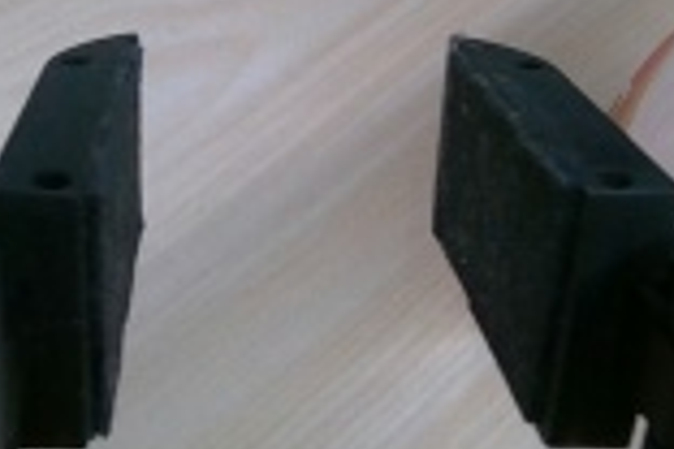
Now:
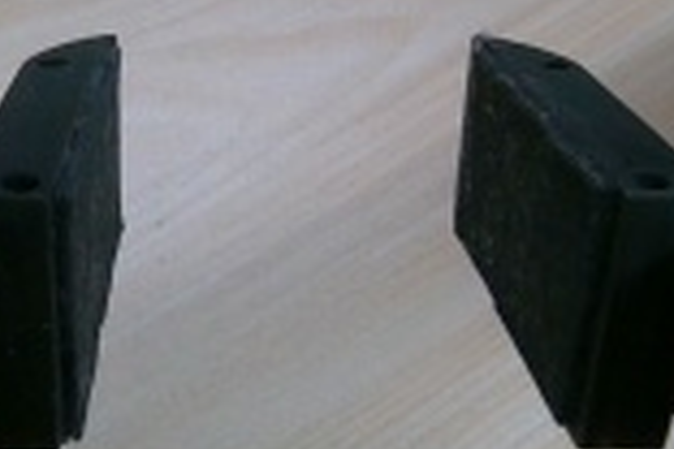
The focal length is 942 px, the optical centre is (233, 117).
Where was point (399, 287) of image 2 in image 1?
[255, 306]
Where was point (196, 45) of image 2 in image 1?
hidden
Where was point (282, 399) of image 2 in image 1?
[144, 435]
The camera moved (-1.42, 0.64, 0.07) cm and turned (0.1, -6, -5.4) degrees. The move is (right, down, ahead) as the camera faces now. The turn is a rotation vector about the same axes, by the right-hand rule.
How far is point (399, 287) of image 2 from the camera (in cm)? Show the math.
Match in image 1: (255, 306)
Lens distortion: small
Corrected for the turn = (255, 306) rotated by (-0.1, 6, 5.4) degrees = (336, 315)
Parallax in x = 336 - 399 = -63 px
Pixels from centre = 336 - 233 = 103 px
Depth = (focal length × move right - pixels from centre × move ahead) / parallax = (942 × (-1.42) - 103 × 0.07) / (-63) = (-1337.64 - 7.21) / (-63) = -1344.85 / (-63) = 21.3 cm
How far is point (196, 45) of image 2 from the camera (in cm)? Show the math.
Match in image 1: hidden, so can't triangulate
Estimated depth ≈ 23.7 cm
